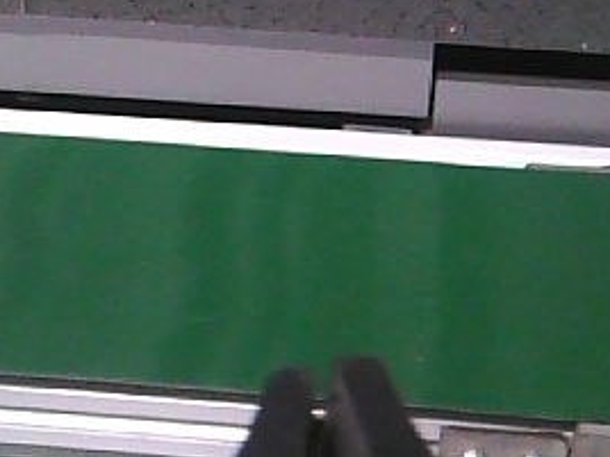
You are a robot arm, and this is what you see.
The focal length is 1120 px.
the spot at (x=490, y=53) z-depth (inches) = 24
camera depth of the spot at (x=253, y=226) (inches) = 15
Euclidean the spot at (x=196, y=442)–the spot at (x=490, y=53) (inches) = 14
